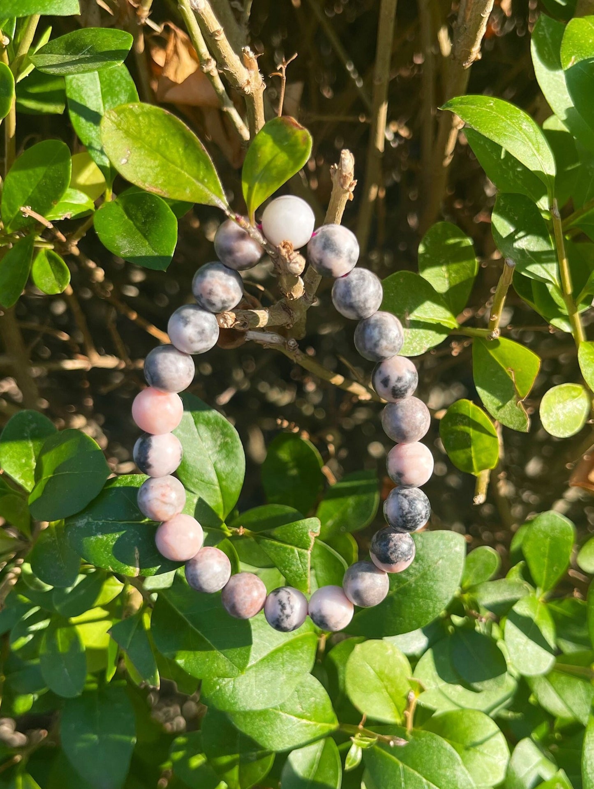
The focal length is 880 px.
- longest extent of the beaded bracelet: 7.1 cm.
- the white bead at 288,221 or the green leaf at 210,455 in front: The white bead.
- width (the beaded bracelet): 4.8 cm.
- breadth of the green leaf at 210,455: 1.2 cm.
